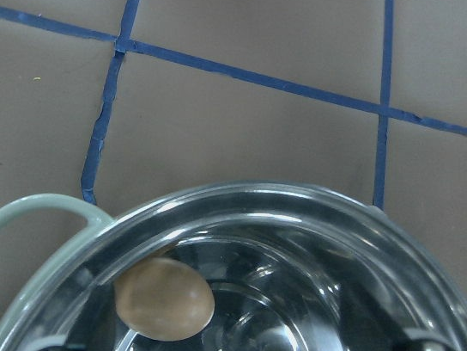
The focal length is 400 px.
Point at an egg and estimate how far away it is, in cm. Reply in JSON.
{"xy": [164, 298], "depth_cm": 22.6}
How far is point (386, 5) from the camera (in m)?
0.437
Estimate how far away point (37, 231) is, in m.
0.302
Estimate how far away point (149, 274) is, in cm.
22.7
